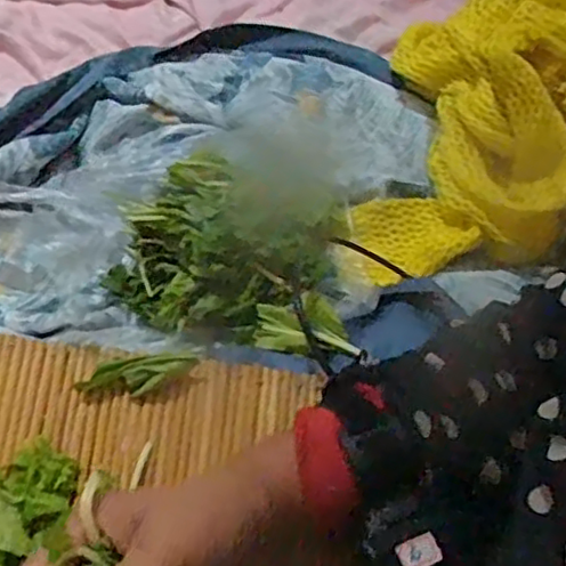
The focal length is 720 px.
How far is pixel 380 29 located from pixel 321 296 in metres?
0.367

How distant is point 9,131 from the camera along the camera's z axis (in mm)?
703

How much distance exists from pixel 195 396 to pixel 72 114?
0.399 m

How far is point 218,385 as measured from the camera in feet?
1.478

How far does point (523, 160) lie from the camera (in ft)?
2.046

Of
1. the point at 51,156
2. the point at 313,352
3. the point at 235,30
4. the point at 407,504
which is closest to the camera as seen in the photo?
the point at 407,504

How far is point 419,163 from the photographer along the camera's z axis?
65.9cm

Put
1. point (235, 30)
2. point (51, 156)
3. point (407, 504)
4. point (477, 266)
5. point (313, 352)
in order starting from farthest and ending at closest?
point (235, 30), point (51, 156), point (477, 266), point (313, 352), point (407, 504)

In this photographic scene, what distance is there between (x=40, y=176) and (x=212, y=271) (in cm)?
24.6

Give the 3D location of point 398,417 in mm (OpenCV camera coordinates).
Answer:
(61, 71, 386)

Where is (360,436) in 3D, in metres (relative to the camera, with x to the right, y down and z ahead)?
(0.040, 0.080, 0.380)

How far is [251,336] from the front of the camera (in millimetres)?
553

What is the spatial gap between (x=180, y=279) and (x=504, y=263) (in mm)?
268

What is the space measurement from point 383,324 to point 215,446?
6.84 inches

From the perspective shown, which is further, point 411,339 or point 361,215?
point 361,215

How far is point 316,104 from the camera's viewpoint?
0.692m

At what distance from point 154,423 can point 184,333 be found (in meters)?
0.135

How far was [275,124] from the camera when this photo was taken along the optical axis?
657 millimetres

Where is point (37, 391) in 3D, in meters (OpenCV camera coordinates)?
(-0.144, 0.063, 0.434)

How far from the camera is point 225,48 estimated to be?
2.517 ft

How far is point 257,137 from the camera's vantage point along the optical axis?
2.124 ft

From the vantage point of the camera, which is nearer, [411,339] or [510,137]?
[411,339]

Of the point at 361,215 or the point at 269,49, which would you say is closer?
the point at 361,215
